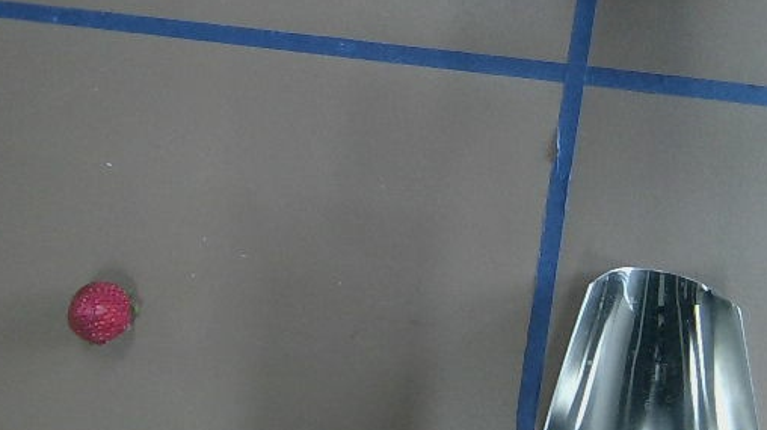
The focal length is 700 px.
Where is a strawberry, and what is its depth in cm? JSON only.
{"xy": [103, 307], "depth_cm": 35.3}
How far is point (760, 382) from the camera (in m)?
0.337
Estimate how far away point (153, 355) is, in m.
0.372
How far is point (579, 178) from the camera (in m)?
0.352
